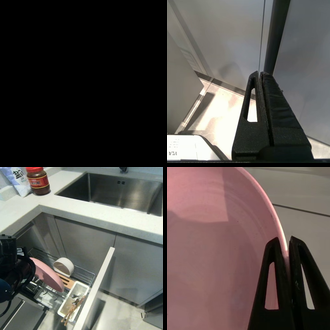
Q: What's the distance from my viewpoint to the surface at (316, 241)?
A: 352 mm.
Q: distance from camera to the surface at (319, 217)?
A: Looks like 352 mm.
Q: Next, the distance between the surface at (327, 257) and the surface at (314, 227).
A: Roughly 57 mm in a straight line.
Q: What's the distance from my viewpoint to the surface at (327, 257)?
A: The surface at (327, 257) sits about 339 mm away.
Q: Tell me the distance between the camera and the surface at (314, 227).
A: I'd estimate 355 mm.
